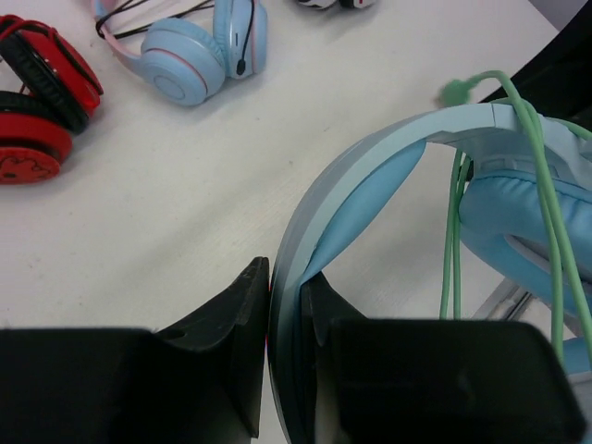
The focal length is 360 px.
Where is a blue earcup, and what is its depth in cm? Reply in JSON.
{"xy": [181, 55], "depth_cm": 33.4}
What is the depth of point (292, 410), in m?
0.122
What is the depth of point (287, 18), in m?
0.452
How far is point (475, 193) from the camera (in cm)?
17.2
